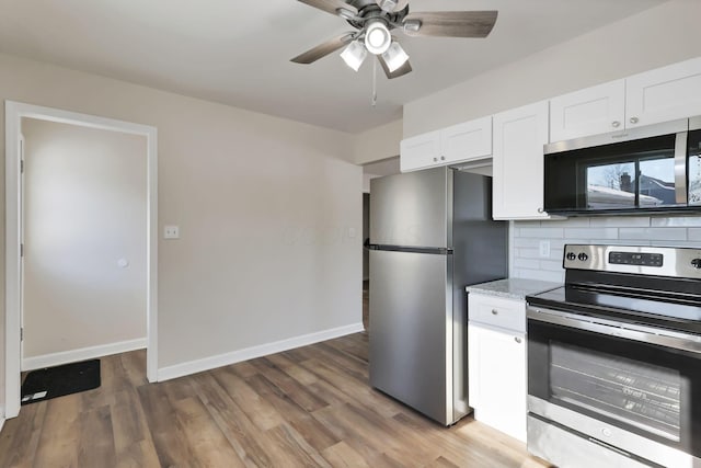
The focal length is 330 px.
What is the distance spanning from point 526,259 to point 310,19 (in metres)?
2.13

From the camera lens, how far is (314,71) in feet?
8.25

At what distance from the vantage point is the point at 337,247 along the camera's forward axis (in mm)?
4000

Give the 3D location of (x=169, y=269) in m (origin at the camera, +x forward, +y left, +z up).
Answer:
(2.88, 1.58, -0.31)

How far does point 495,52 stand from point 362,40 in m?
1.16

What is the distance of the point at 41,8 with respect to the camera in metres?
1.78

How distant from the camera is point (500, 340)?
2.02m

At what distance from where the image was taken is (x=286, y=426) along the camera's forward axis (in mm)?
2160

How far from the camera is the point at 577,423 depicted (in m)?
1.66

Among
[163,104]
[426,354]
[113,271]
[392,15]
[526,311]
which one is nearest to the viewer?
[392,15]

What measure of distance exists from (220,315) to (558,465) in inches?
109

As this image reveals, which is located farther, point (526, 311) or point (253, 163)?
point (253, 163)

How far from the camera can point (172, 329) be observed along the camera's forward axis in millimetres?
2902

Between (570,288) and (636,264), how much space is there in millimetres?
354

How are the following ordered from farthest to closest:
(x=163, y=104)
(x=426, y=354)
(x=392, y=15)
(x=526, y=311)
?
(x=163, y=104) > (x=426, y=354) > (x=526, y=311) > (x=392, y=15)

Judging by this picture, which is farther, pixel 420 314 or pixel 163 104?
pixel 163 104

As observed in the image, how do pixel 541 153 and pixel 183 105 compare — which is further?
pixel 183 105

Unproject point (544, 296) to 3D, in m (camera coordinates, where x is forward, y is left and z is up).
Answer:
(1.81, -1.06, -0.34)

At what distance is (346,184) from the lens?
4086mm

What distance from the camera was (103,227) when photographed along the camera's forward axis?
11.2 ft

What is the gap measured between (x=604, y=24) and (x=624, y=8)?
14 cm

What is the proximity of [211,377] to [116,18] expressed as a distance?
2.68 meters

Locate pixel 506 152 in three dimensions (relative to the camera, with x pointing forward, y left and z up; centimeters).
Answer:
(221, -104, 54)
